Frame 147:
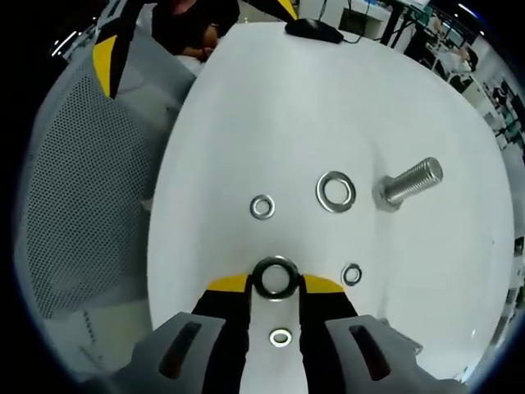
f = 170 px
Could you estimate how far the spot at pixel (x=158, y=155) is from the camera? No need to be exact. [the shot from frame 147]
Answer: 163 mm
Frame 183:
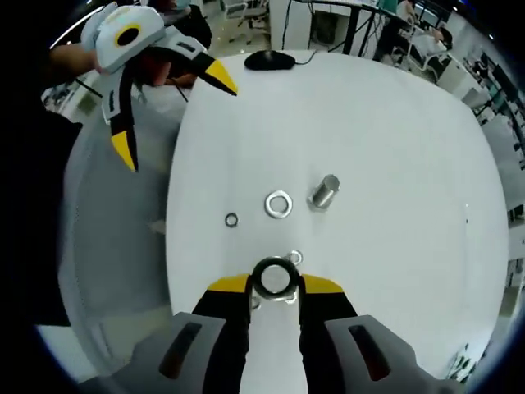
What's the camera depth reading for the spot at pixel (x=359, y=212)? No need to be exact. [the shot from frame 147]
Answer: 132 mm
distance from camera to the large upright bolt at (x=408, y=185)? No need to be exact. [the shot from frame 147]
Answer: 94 mm
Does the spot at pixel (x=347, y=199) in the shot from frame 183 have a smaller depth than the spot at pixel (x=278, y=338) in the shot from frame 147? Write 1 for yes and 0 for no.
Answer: 0
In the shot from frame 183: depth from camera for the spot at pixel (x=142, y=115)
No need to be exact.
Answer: 209 mm
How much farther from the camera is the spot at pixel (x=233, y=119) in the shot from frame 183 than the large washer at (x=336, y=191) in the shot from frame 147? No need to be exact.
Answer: 127 mm
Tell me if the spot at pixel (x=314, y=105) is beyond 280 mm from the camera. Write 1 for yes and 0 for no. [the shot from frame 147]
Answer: 0
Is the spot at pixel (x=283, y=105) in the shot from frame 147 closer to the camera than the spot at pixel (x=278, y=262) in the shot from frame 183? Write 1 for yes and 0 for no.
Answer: 0
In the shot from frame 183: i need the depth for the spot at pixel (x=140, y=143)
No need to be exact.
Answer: 214 mm
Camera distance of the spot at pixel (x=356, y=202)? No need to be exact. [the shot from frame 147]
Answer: 134 mm
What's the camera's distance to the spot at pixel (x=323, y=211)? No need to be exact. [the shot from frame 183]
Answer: 216 mm
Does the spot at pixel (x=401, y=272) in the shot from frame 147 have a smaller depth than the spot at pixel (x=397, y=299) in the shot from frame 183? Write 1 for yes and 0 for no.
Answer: 1
